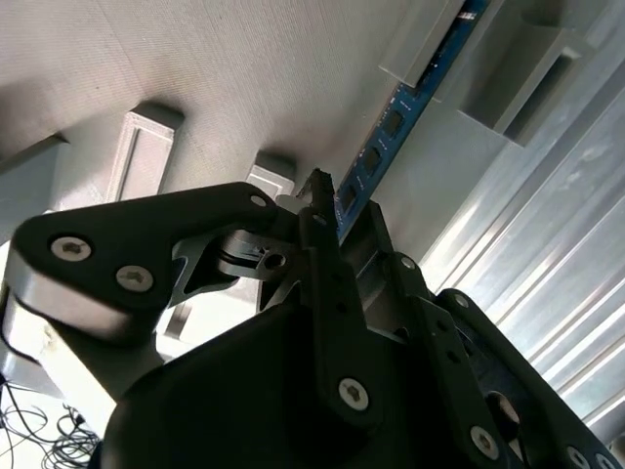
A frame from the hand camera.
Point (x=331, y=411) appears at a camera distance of 2.4 inches.
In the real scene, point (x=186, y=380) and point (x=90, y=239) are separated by 1.3 inches, point to point.
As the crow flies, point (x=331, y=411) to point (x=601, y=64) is 6.6 inches.
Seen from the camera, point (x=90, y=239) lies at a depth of 2.9 inches.
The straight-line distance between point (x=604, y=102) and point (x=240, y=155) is 5.9 inches.
